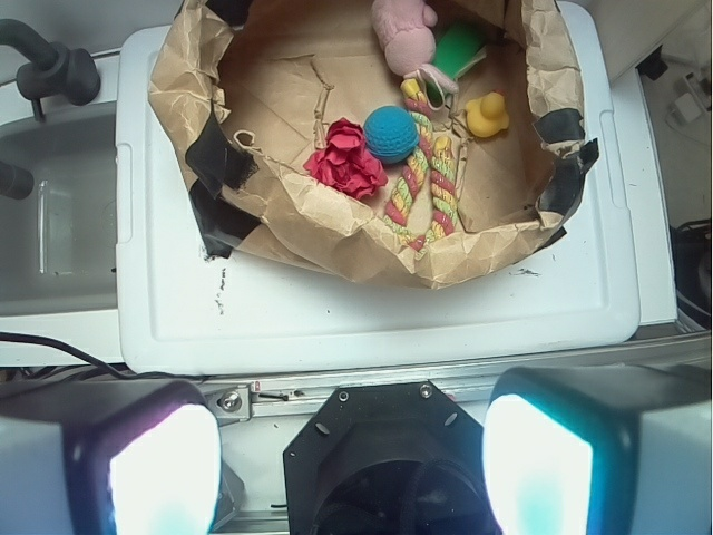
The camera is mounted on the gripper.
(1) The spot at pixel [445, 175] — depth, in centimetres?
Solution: about 28.0 cm
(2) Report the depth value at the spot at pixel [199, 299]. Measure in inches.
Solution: about 11.6 in
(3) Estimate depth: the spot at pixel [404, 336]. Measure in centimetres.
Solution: about 28.7 cm
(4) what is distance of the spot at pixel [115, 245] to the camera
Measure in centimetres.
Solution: about 30.3 cm
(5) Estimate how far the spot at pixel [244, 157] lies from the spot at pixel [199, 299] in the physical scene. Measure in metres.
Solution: about 0.148 m
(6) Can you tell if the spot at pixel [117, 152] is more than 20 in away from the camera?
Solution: no
